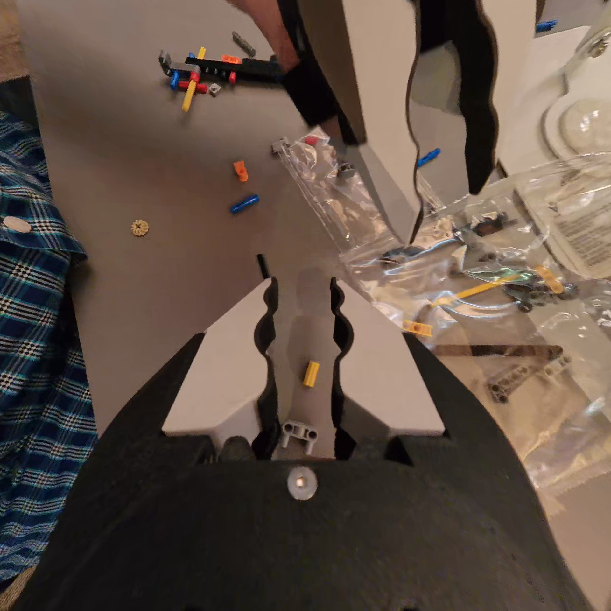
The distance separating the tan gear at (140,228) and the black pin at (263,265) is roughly 10.2cm.
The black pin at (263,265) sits 19.3cm from the camera.
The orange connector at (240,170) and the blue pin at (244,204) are 3.0cm apart.
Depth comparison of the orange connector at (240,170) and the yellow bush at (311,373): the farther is the orange connector.
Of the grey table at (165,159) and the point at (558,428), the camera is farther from the grey table at (165,159).
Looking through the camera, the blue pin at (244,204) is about 20.2cm away.
